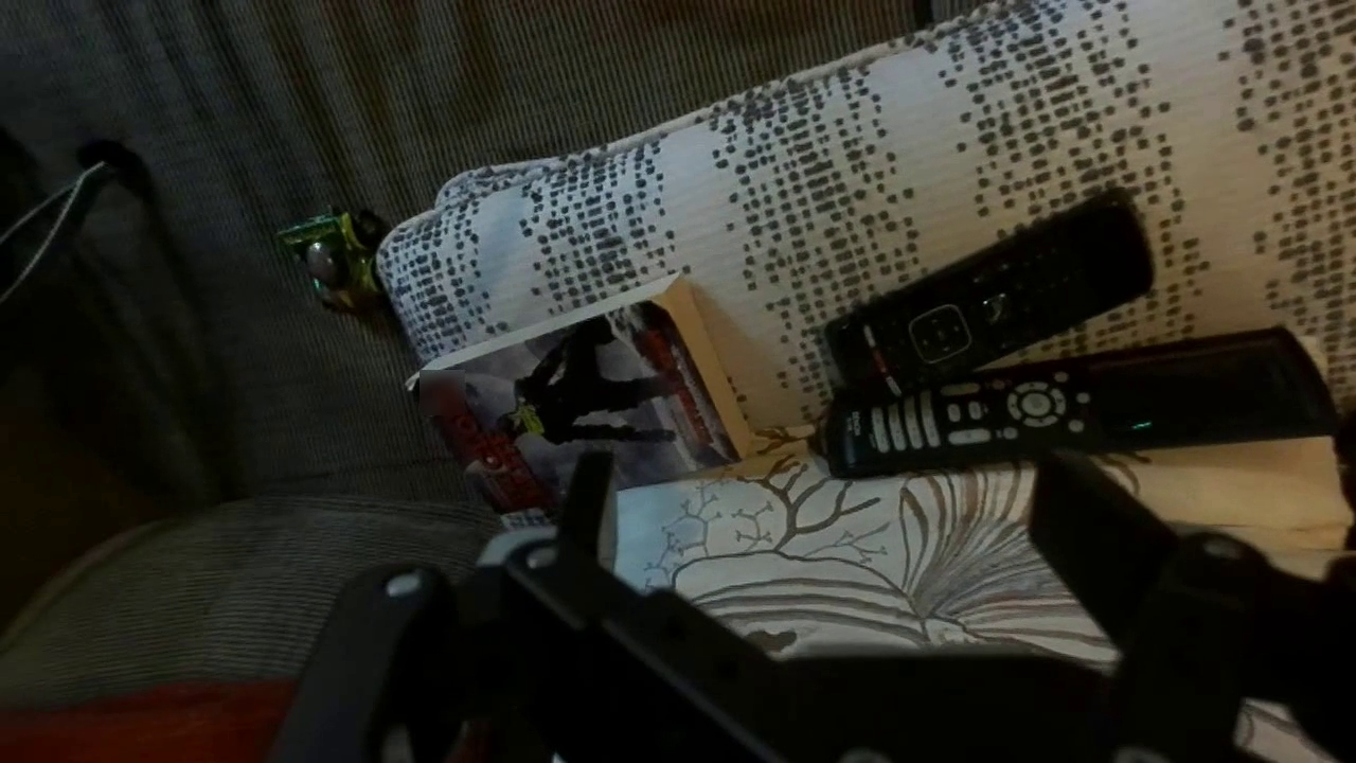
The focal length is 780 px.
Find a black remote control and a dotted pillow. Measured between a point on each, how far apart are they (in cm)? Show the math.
Black remote control: at (1056, 273), depth: about 37.4 cm
Dotted pillow: at (850, 176), depth: about 39.4 cm
Difference in the image plane: about 10.8 cm
Depth difference = 39.4 - 37.4 = 2.0 cm
Straight-line distance = sqrt(difference in the image plane^2 + depth difference^2) = sqrt(10.8^2 + 2.0^2) = 11.0 cm
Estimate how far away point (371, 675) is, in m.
0.090
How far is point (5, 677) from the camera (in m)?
0.552
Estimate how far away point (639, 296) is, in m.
0.401
